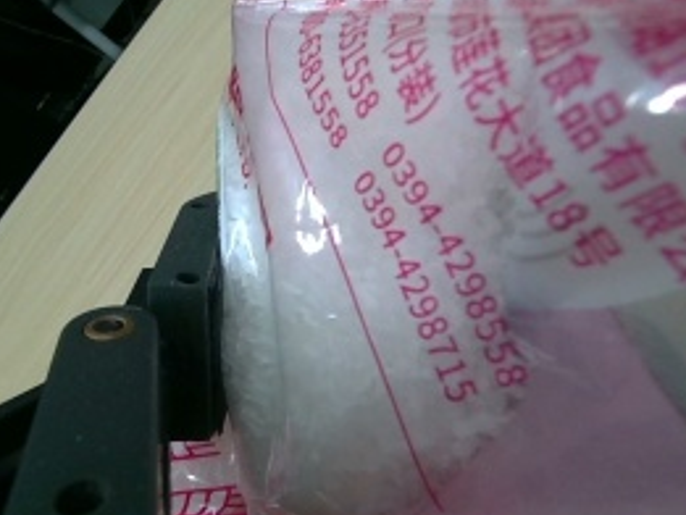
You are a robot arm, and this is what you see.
Estimate the distance between the camera and the surface at [498, 295]. Reply in plain English. The scene depth at the surface at [498, 295] is 66 millimeters.
What's the depth to the surface at [64, 19]? Reply in plain English. Looking through the camera, the surface at [64, 19] is about 1351 millimeters away.
Guess how far the surface at [222, 80] is from the lens. Reply in plain English. The surface at [222, 80] sits 356 millimeters from the camera.
What's the camera's distance to the surface at [198, 398]? Reply in plain English. The surface at [198, 398] has a depth from the camera of 79 millimeters.
